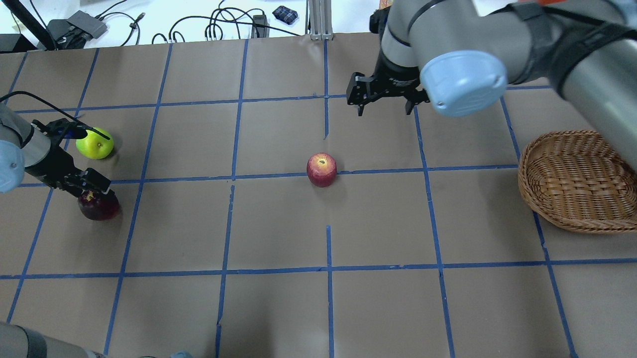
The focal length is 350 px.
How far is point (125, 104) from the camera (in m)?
1.014
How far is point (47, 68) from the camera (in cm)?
109.1
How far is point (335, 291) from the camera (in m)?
0.766
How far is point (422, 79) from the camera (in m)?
0.381
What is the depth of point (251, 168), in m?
0.903
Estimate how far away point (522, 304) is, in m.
0.738
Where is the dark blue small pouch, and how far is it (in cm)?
(286, 15), 120.3 cm
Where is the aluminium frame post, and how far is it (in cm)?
(318, 23), 100.7 cm
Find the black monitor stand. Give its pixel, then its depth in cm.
(9, 43), 117.1 cm
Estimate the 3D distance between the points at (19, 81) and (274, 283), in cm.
103.2
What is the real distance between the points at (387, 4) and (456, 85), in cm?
92.5
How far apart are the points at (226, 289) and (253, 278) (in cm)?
6.4
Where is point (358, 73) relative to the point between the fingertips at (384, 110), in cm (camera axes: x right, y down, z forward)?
-6.1, -4.3, -9.5
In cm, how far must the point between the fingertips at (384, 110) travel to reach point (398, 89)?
12.8
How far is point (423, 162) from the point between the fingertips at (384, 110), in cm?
27.3
